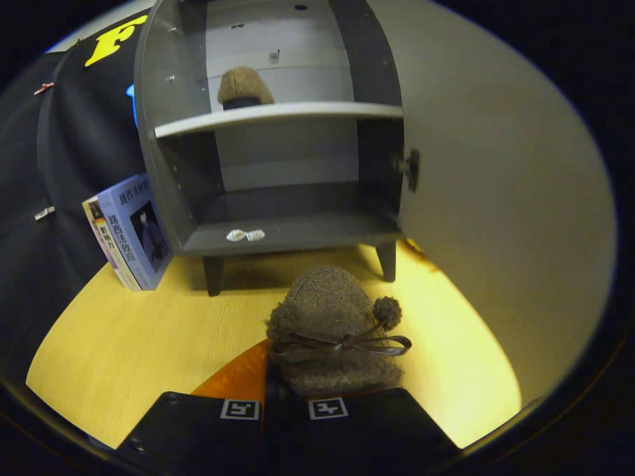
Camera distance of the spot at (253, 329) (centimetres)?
~31.6 centimetres

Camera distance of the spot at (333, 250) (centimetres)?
~52.1 centimetres

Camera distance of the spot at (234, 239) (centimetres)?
~32.7 centimetres

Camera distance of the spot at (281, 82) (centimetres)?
~42.0 centimetres

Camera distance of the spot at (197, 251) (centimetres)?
~30.5 centimetres

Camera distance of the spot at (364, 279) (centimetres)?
~42.2 centimetres

